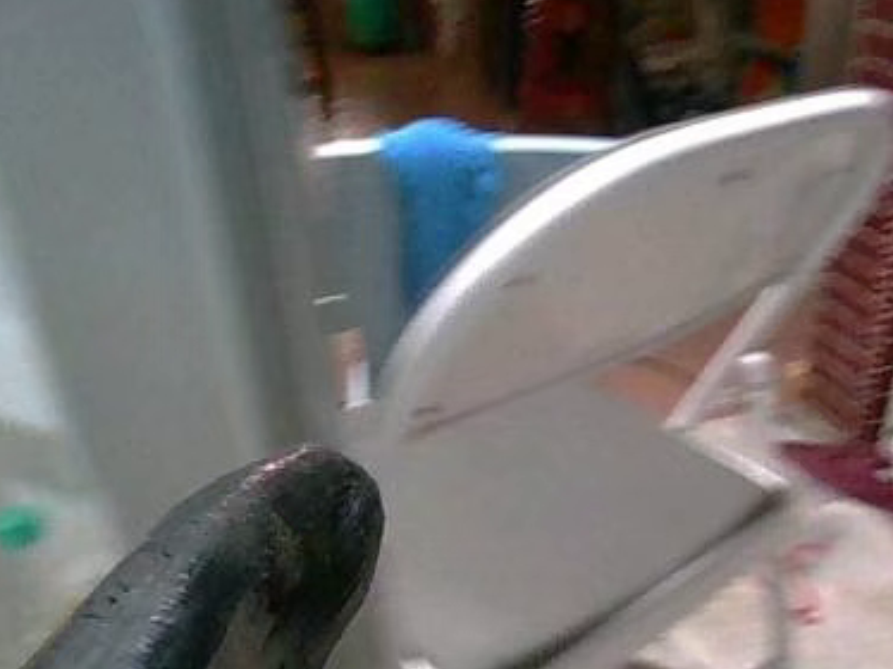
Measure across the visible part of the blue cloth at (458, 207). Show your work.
Actual size ≈ 9.7 cm
Opposite edges: (401, 218), (497, 201)
Size in pixels = √((497 − 401)² + (218 − 201)²) = 97 px
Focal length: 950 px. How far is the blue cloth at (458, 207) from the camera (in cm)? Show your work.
Distance from the camera = focal length × actual size / size in pixels = 950 × 9.7 / 97 = 95.0 cm
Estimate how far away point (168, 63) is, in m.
0.39
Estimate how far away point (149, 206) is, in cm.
40.6
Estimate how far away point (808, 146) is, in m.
0.56
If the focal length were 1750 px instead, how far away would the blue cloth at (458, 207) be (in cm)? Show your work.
Distance from the camera = focal length × actual size / size in pixels = 1750 × 9.7 / 97 = 175.0 cm
